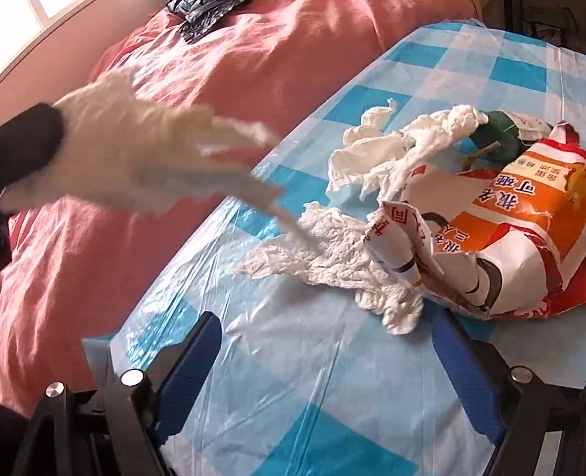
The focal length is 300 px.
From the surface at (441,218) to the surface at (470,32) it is 30.3 cm.
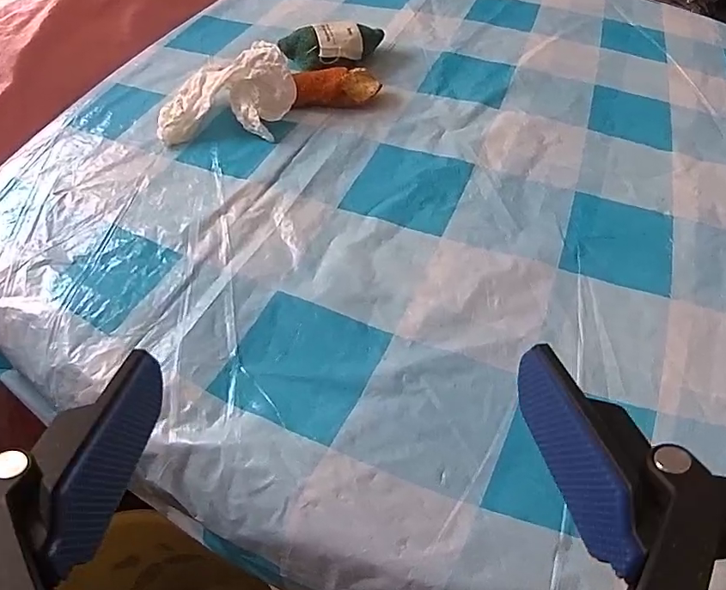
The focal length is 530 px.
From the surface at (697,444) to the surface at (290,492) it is 14.9 cm.
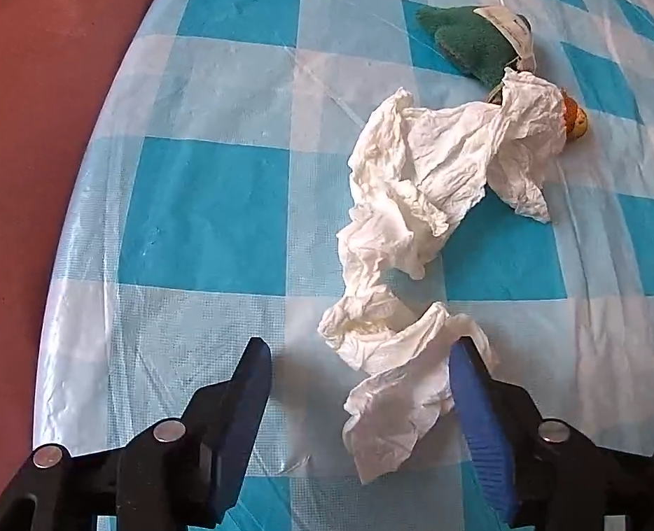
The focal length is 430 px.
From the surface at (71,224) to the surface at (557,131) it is 18.5 cm.
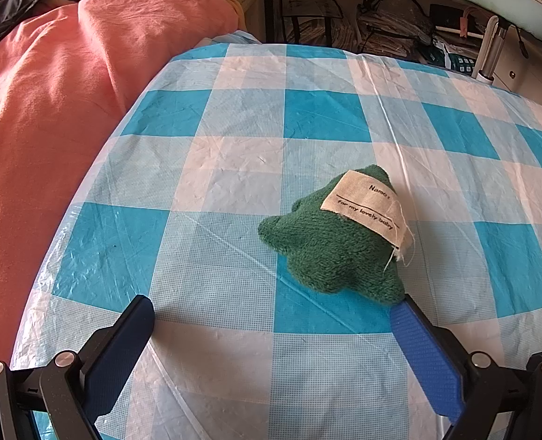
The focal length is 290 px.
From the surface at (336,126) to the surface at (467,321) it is 13.6 cm.
